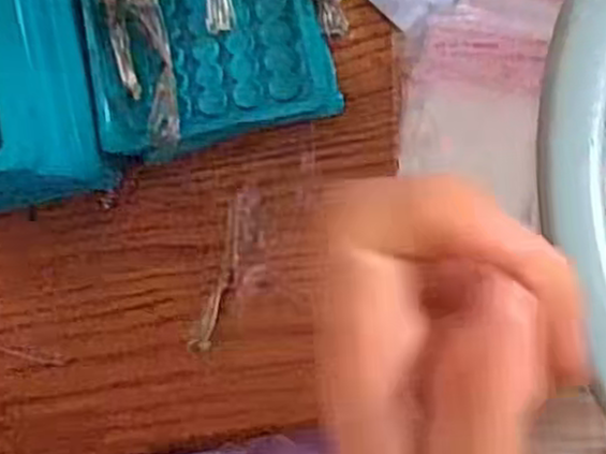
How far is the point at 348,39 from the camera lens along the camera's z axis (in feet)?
1.196

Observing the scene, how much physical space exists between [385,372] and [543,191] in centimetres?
10.1

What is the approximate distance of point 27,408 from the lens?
0.392 meters

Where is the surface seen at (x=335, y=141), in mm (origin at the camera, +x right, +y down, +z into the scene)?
(15, -38, 369)

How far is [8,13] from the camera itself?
0.312 metres

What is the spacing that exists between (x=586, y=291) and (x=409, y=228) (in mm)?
105

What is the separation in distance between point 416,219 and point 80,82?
0.238 metres

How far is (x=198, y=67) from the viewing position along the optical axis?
356 millimetres

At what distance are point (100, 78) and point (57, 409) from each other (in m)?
0.149

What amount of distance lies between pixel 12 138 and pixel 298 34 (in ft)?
0.394

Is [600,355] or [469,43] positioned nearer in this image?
[600,355]

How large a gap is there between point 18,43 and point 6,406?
0.172 metres

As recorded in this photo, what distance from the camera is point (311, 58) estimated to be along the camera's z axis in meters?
0.350

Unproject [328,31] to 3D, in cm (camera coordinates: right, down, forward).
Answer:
(1.2, -8.4, 36.1)

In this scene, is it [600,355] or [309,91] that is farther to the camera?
[309,91]

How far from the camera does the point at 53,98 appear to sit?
0.327 meters

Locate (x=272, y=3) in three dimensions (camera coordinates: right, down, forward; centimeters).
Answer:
(-1.1, -9.2, 35.2)

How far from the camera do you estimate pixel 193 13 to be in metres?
0.358

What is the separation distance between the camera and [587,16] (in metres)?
0.230

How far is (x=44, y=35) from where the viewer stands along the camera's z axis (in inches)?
13.06
